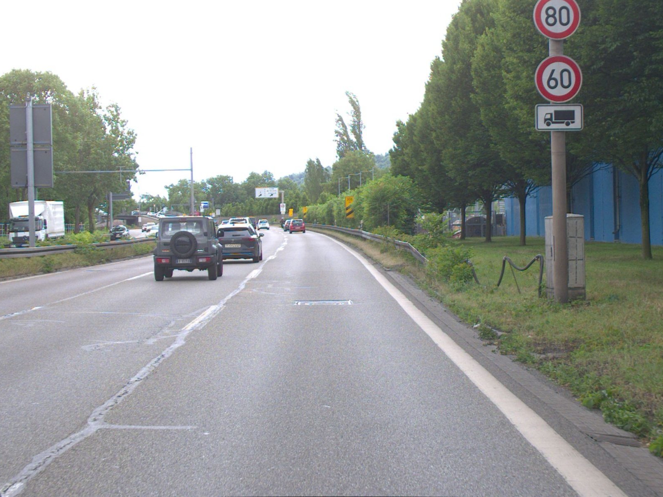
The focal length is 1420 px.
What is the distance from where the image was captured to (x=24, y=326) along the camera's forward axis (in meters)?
21.0

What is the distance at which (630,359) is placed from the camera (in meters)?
14.1

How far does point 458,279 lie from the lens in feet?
97.8

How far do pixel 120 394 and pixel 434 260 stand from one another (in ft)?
80.3

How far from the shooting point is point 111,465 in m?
9.06

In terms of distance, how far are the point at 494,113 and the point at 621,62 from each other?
2634cm

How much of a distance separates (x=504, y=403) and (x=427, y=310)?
41.2 feet

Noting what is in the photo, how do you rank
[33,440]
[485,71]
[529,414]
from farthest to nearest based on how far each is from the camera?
[485,71], [529,414], [33,440]

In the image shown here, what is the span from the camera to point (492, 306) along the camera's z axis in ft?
78.5

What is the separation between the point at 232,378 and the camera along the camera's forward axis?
553 inches

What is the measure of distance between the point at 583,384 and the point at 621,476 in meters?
4.67

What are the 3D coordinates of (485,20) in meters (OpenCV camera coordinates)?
(7.27, -10.72, 67.08)

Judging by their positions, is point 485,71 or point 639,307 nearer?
point 639,307

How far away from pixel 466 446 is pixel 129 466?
93.3 inches

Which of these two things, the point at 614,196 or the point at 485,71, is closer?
the point at 485,71

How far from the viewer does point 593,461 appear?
9216 millimetres

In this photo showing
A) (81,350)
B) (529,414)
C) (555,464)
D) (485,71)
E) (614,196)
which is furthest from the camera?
(614,196)

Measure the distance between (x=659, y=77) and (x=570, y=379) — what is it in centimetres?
1952

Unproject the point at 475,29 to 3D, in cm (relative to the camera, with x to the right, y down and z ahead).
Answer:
(675, -1024, 6671)

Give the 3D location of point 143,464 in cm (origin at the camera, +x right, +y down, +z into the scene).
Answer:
(-120, 138, 910)

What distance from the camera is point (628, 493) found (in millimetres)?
8185

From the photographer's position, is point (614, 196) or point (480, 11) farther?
point (614, 196)

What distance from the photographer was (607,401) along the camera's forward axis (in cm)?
1182
